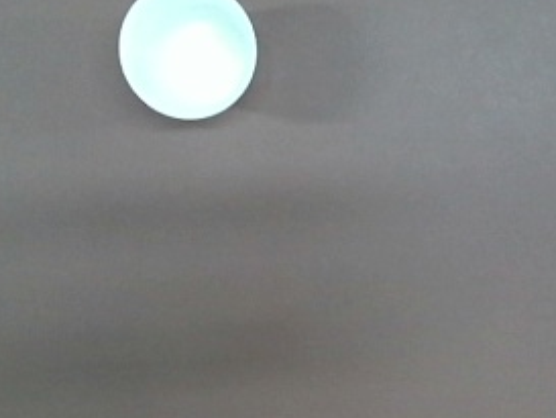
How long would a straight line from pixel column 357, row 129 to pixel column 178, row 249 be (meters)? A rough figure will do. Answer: 0.15
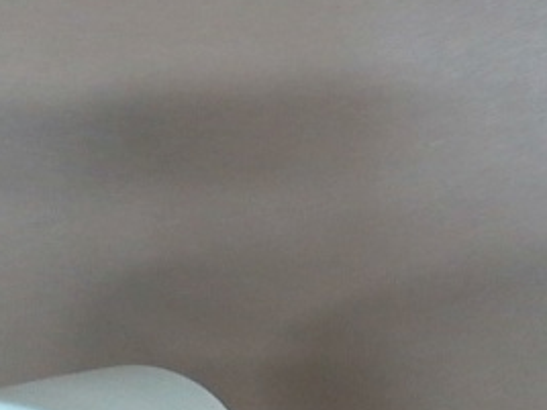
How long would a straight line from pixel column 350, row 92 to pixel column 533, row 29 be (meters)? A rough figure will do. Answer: 0.06
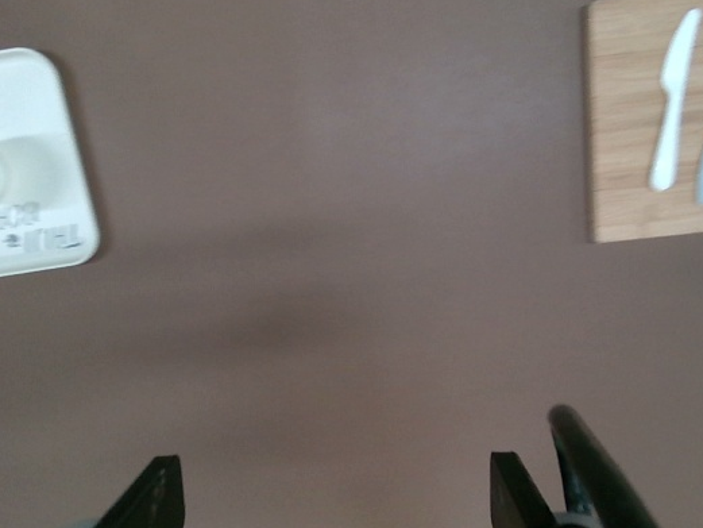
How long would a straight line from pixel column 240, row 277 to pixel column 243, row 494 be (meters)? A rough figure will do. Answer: 0.27
